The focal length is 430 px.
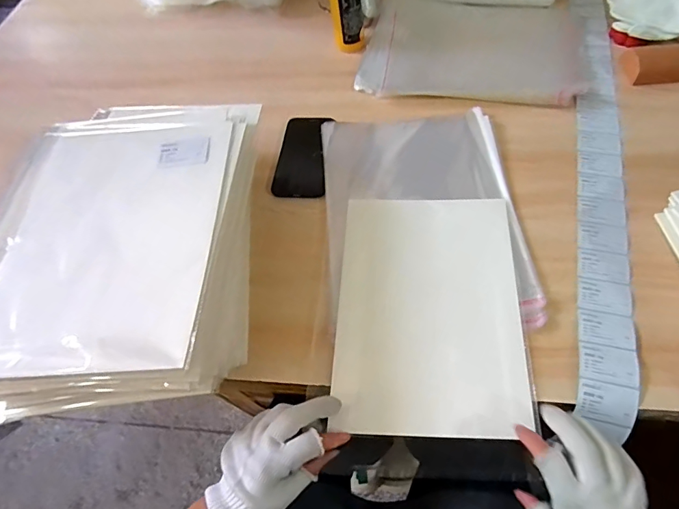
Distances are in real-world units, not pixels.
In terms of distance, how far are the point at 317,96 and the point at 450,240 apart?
0.329m

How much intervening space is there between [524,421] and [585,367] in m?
0.090

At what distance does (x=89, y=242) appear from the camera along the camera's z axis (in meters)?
0.458

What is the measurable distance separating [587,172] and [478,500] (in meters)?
0.431

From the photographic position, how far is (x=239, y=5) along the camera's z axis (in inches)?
32.93

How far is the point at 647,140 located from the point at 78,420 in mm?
1489

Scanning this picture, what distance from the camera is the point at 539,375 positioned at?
17.36 inches

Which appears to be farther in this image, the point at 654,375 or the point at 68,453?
the point at 68,453

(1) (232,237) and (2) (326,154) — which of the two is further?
(2) (326,154)

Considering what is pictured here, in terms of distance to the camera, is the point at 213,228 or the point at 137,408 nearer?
the point at 213,228

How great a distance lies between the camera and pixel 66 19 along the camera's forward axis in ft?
2.665

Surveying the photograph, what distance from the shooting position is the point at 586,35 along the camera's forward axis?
2.287 ft

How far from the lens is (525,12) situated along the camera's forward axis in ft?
2.418

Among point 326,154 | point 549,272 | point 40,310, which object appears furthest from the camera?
point 326,154

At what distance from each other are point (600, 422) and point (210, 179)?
48.4cm

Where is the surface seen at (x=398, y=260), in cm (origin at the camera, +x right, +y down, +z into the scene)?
(7.4, 0.8, 52.6)

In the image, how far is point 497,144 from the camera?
1.975 feet

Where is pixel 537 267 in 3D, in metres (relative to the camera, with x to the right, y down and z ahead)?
(0.244, 0.016, 0.510)

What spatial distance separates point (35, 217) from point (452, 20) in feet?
2.317

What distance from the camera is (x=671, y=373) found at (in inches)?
16.66

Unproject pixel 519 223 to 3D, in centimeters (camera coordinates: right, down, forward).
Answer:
(23.2, -4.0, 53.8)

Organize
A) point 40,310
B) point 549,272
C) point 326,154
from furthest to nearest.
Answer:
point 326,154 > point 549,272 > point 40,310

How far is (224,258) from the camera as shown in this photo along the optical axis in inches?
18.04
